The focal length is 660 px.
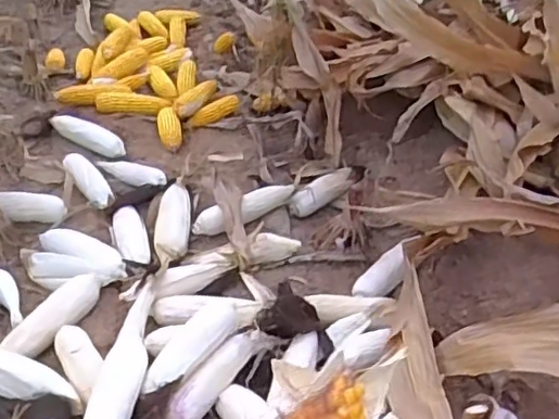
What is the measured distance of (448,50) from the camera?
1374mm

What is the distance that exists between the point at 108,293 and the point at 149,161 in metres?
0.44

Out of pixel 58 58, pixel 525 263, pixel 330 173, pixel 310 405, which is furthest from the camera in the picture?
pixel 58 58

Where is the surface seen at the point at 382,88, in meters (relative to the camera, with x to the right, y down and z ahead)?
(0.224, -0.263, 1.458)

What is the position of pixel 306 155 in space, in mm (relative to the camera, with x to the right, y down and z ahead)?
(60, -120, 1491)

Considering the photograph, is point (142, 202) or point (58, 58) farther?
point (58, 58)

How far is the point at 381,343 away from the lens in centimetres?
103.1

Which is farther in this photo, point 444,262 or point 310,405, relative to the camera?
point 444,262

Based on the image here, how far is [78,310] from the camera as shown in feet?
3.37

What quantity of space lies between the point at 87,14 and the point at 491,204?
4.735 feet

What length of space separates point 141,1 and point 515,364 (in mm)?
1834

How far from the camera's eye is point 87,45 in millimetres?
1904

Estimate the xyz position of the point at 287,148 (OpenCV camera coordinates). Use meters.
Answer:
(0.017, -0.143, 1.553)

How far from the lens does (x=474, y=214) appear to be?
3.360ft

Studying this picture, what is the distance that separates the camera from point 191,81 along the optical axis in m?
1.72

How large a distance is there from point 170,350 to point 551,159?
828 mm

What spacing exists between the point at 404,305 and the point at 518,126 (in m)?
0.46

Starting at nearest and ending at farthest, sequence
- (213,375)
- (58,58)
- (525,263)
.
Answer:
1. (213,375)
2. (525,263)
3. (58,58)

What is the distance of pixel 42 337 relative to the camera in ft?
3.23

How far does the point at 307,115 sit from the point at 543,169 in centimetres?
49.3

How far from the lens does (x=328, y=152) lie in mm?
1451

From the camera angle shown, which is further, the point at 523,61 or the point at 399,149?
the point at 399,149

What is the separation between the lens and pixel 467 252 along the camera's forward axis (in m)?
1.27
